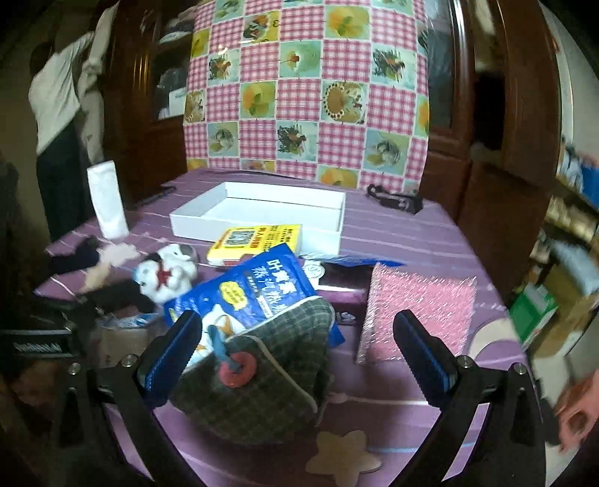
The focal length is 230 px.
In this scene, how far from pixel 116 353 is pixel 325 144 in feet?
2.05

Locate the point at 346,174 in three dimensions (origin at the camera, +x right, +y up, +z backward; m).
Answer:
(0.140, 0.203, -0.613)

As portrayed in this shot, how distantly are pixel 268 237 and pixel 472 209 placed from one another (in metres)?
0.61

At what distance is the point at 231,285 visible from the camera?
17.9cm

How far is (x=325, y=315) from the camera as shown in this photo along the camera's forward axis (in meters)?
0.14

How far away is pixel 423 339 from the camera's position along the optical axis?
0.248ft

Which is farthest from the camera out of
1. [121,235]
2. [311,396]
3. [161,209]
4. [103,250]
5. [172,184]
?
[172,184]

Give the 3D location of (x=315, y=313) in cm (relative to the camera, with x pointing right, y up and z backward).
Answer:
(1.2, -4.3, -14.4)

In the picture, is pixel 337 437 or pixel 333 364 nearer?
pixel 337 437

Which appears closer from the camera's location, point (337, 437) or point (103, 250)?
point (337, 437)

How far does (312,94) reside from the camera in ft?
1.68

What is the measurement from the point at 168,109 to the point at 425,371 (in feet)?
3.43

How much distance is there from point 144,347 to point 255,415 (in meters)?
0.13

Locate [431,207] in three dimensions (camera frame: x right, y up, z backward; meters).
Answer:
(0.346, 0.100, -0.512)

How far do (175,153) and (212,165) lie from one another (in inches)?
7.41

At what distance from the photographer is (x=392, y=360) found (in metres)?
0.17

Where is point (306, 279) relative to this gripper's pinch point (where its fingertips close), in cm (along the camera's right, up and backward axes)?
(0.6, 1.1, -4.8)

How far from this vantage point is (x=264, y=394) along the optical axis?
0.10 metres

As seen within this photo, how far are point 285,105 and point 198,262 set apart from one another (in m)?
0.50

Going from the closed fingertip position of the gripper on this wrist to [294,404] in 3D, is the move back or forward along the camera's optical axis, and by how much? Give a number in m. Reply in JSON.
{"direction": "back", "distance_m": 0.030}

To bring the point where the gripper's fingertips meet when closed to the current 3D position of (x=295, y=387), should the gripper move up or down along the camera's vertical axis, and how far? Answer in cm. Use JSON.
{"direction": "down", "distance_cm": 3.7}

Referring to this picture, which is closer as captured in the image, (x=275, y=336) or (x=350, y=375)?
(x=275, y=336)

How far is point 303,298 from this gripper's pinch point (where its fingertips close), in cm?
4.2

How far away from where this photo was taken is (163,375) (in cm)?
6.1

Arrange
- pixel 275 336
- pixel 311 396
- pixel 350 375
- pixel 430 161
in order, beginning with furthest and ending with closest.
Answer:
pixel 430 161
pixel 350 375
pixel 275 336
pixel 311 396

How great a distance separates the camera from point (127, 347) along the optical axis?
150 millimetres

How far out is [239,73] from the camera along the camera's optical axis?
0.53 m
